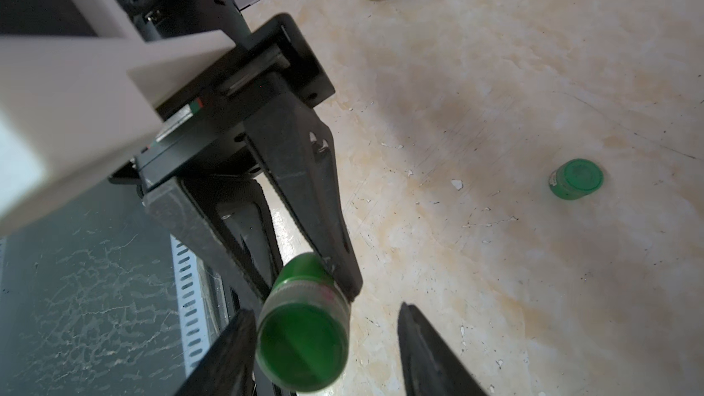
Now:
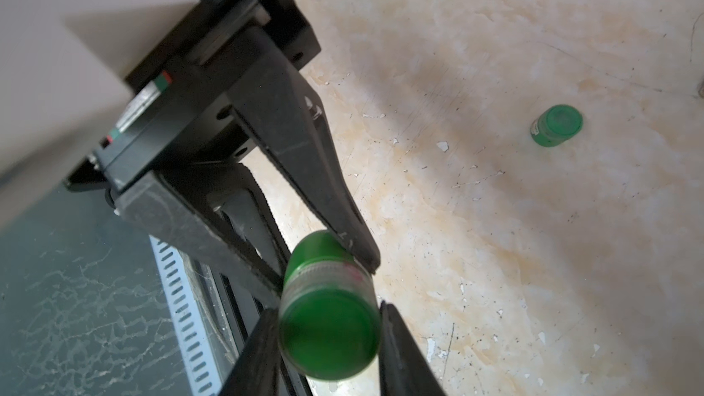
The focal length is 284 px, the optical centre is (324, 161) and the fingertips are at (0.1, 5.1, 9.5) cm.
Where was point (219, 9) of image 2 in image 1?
[249, 54]
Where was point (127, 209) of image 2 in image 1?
[151, 205]
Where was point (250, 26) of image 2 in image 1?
[271, 71]
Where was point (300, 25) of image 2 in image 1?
[315, 72]
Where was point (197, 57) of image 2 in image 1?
[226, 89]
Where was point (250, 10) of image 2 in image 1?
[274, 57]
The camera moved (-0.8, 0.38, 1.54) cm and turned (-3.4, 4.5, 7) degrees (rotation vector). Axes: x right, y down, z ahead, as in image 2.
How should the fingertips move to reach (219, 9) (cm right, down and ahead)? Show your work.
In image 1: (249, 54)
Lens distortion: small
With the camera's turn undone = (249, 54) rotated by (3.4, -4.5, -7) degrees = (208, 43)
Parallax in y = 43 - 9 = 34 px
Pixels from centre = 43 - 161 = -118 px
Depth = (focal length * move down - pixels from centre * move ahead) / parallax = (284 * 0.38 - (-118) * 1.54) / 34 = (107.92 - (-181.72)) / 34 = 289.64 / 34 = 8.5 cm
Right of the camera: about -3.1 cm
Down from the camera: about -4.3 cm
From the fingertips = (right, down, depth) - fingertips = (-3.1, -4.3, 8.5) - (0.1, 5.1, 9.5) = (-3.2, -9.4, -1.0) cm
Between the fingers? no
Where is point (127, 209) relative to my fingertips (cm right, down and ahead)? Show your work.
In image 1: (151, 205)
Lens distortion: small
With the camera's turn undone = (151, 205) rotated by (3.4, -4.5, -7) degrees = (127, 213)
Parallax in y = 213 - 209 = 4 px, too small to triangulate
Depth: about 9.1 cm
Right of the camera = (x - centre x) * depth / focal length = (127 - 324) * 9.1 / 284 = -6.3 cm
Down from the camera = (y - centre y) * depth / focal length = (209 - 161) * 9.1 / 284 = 1.5 cm
From the fingertips = (right, down, depth) - fingertips = (-6.3, 1.5, 9.1) - (0.1, 5.1, 9.5) = (-6.4, -3.6, -0.4) cm
Between the fingers? no
